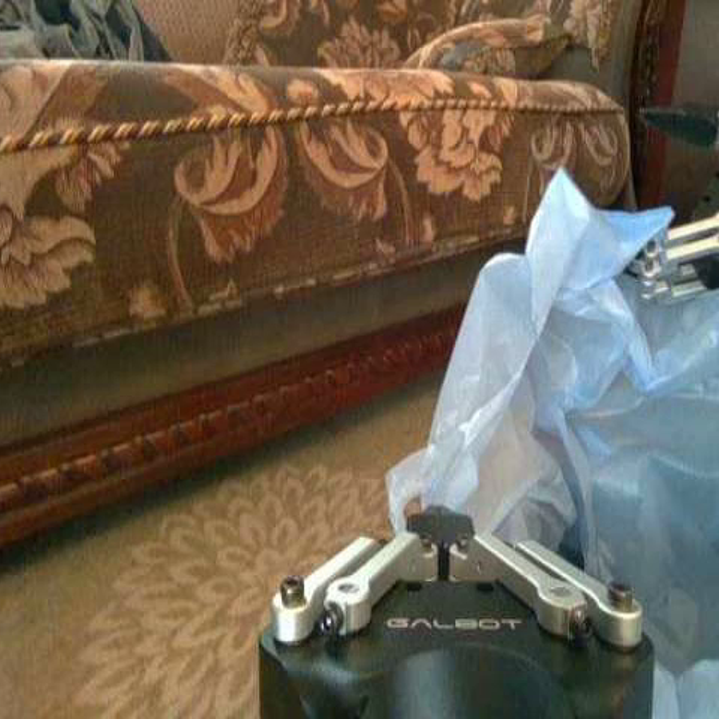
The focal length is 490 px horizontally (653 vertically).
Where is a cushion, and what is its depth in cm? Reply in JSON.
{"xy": [505, 48], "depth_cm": 106.8}
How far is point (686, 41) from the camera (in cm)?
58.9
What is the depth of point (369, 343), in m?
0.828
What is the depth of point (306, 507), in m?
0.741
